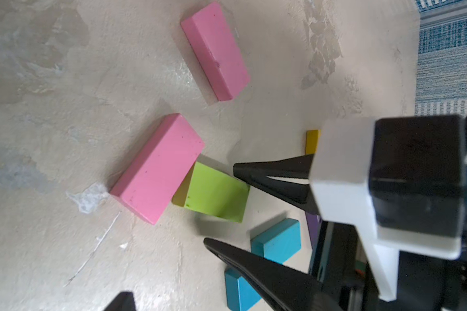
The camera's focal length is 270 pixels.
<question>Set the gripper width for the pink block located at <144, 189>: how wide is it? Report lengths in inches. Digits only.</question>
<answer>1</answer>
<question>Which is the closer of the two, the teal block located at <275, 245> or the lime green block located at <211, 193>?</question>
<answer>lime green block</answer>
<question>How far are the lime green block located at <211, 193> and the pink block located at <144, 189> from each other? Report lengths in inches. Digits only.</question>
<answer>2</answer>
<question>How much does the pink block located at <144, 189> measure along its longest side? Report lengths in inches. Digits only.</question>
<answer>2</answer>
<question>Estimate the camera's range to the pink block located at <144, 189>. Report lengths in inches. Digits only.</question>
<answer>6</answer>
